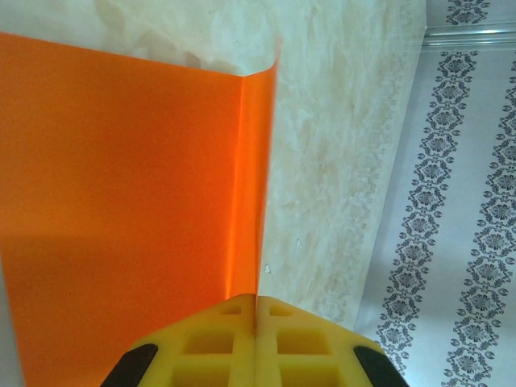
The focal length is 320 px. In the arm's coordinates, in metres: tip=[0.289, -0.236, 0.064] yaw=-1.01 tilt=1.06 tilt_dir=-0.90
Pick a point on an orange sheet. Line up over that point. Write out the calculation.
Orange sheet: at (135, 159)
Going straight down, the gripper lands at: (149, 269)
Offset right in the image ≈ 0.002 m
Offset up in the image ≈ 0.040 m
Image right, in the arm's axes = (cos(yaw), sin(yaw)) = (cos(-1.01), sin(-1.01)) = (0.532, -0.847)
Image up, in the arm's axes = (-sin(yaw), cos(yaw)) = (0.847, 0.532)
Move = offset right × image right + offset up × image up = 0.002 × (0.532, -0.847) + 0.040 × (0.847, 0.532) = (0.035, 0.020) m
Goal = tip + move = (0.289, -0.236) + (0.035, 0.020) = (0.324, -0.216) m
Distance to move = √(0.035² + 0.020²) = 0.040 m
Already lined up (within 0.02 m)? 0.040 ≥ 0.02, so no
